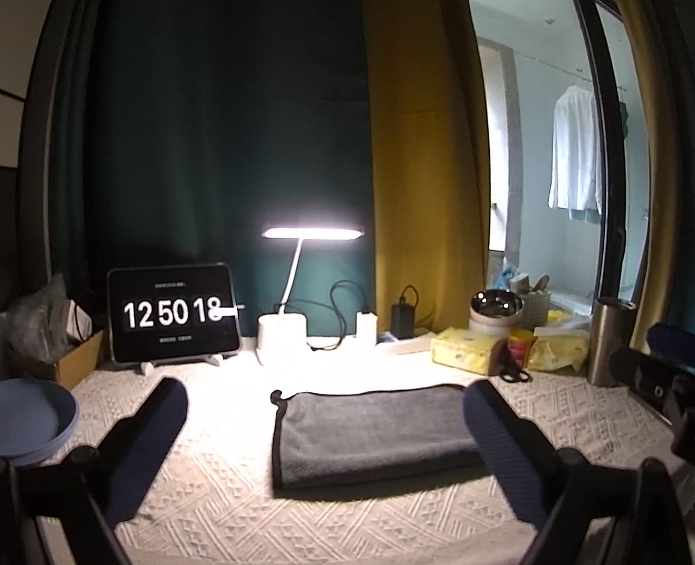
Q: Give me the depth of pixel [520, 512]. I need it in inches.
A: 2.6in
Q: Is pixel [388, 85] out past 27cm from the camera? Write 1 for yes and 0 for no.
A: 1
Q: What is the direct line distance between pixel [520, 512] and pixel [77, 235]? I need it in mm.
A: 777mm
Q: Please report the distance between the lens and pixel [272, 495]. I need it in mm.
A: 300mm
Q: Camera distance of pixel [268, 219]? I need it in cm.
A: 65.8cm
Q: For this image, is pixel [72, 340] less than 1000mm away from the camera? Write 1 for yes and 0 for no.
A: 1
